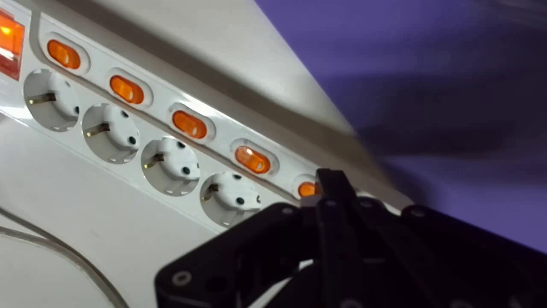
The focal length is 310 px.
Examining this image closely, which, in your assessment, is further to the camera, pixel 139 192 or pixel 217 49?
pixel 139 192

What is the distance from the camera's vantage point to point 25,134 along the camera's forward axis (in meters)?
0.259

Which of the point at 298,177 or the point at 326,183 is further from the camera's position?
the point at 298,177

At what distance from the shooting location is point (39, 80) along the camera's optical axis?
0.200 meters

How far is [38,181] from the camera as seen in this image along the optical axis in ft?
0.902

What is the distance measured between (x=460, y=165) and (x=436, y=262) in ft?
0.437

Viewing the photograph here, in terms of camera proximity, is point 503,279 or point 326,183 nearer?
point 503,279

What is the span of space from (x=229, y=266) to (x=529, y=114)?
0.618ft

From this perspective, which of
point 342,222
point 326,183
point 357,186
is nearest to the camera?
point 342,222

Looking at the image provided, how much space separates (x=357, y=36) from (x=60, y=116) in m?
0.201

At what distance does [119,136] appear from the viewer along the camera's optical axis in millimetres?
213

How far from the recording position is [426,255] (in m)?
0.090

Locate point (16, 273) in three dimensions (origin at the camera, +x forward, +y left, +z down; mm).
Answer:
(328, 270, 123)

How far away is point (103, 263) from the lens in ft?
0.972

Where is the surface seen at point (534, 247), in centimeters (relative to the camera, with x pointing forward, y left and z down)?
(20.7, -17.1, 6.0)

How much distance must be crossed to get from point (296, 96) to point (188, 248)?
0.529ft

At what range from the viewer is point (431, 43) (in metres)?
0.175

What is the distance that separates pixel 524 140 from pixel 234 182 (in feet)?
0.580

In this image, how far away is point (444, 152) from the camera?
0.195 meters

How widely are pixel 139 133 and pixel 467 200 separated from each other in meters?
0.211

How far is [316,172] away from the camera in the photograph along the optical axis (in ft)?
0.545

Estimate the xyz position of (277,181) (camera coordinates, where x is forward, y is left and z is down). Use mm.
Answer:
(185, -1, 15)

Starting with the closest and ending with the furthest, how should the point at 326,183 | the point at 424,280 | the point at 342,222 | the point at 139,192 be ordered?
the point at 424,280 → the point at 342,222 → the point at 326,183 → the point at 139,192
